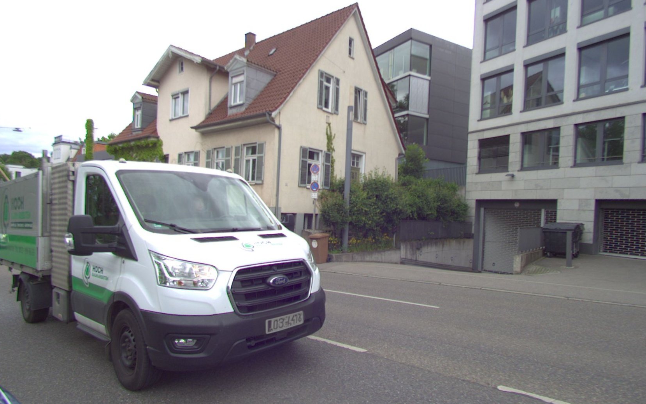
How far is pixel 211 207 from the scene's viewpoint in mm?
5463

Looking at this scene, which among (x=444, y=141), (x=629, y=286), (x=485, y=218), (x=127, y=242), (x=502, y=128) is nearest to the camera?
(x=127, y=242)

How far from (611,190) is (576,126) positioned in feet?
11.4

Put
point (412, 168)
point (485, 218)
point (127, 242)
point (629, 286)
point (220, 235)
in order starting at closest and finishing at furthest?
point (127, 242) < point (220, 235) < point (629, 286) < point (485, 218) < point (412, 168)

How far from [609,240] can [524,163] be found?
19.1 ft

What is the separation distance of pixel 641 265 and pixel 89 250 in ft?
58.9

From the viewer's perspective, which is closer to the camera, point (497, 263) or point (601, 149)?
point (601, 149)

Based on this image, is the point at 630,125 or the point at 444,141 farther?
the point at 444,141

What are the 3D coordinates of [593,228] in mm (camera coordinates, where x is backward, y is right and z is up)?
(-17761, 12307, -1164)

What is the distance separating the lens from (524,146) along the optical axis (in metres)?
21.7

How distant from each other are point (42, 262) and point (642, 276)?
599 inches

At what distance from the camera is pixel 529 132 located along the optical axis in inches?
823

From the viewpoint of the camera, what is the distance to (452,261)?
870 inches

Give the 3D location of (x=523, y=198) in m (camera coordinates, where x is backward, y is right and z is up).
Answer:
(-20.82, 10.67, 0.16)

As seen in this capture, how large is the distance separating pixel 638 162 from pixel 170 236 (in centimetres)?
1934

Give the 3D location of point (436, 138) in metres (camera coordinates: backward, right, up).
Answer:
(-34.47, 9.98, 5.38)

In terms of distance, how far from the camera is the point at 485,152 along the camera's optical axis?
79.5ft

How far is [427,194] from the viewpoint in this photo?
66.2 feet

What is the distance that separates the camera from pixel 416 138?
41.9 metres

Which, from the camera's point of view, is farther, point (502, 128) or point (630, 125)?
point (502, 128)

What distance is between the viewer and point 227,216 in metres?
5.52

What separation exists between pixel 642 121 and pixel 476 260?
34.0 feet

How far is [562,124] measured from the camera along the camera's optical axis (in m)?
19.2
